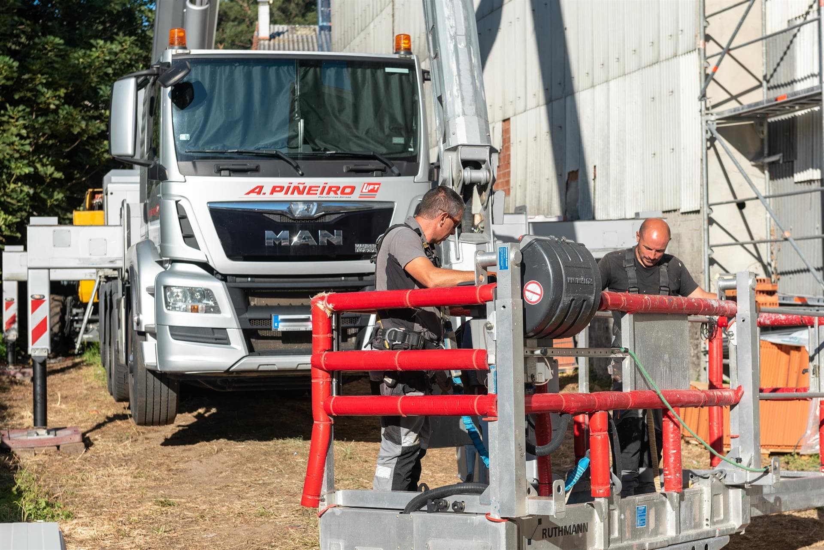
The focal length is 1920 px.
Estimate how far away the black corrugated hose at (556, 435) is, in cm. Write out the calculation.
Endpoints: (525, 447), (570, 415)
Real size ≈ 21.8 cm
Size in pixels = √((570 - 525)² + (447 - 415)²) = 55 px
Depth = focal length · real size / size in pixels = 1920 · 21.8 / 55 = 761.0 cm
